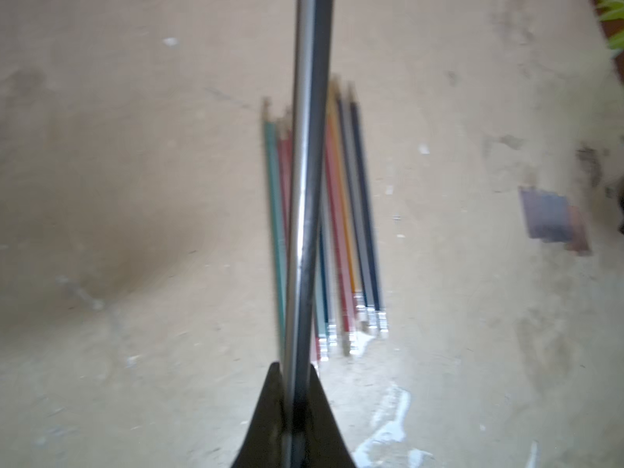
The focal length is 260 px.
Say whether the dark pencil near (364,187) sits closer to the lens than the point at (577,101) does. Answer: yes
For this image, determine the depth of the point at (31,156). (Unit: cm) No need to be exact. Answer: About 13 cm.
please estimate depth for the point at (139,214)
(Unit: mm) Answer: About 145 mm from the camera.
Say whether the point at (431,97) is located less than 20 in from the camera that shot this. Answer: yes
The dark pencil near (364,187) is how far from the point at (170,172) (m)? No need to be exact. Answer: Best guess: 0.14 m.
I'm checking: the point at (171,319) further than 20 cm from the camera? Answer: no
